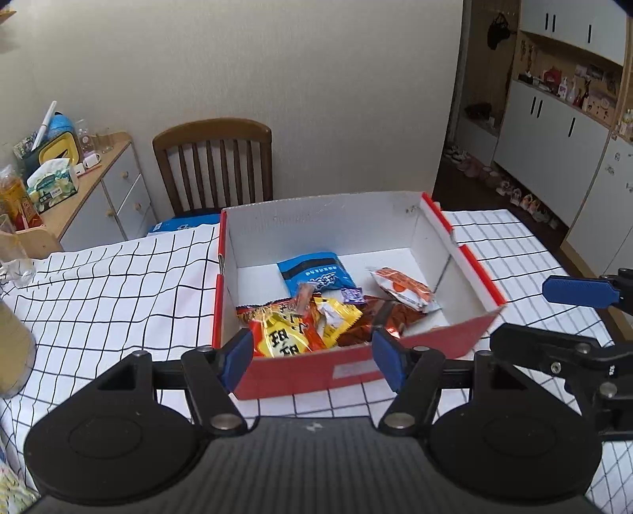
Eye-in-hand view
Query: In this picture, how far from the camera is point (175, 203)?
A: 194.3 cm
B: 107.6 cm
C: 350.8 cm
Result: B
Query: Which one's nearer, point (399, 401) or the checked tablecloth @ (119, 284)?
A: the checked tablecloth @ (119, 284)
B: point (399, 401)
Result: B
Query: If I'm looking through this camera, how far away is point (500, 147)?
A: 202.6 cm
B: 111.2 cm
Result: A
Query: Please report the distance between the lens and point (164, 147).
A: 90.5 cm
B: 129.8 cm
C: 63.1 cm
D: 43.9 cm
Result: A
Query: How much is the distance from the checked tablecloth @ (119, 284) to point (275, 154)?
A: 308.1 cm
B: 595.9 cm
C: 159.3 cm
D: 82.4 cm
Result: D
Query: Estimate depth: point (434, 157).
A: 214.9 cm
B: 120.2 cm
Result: B
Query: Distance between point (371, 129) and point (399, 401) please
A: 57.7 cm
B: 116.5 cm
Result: B
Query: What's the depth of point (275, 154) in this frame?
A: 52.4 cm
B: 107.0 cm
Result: B
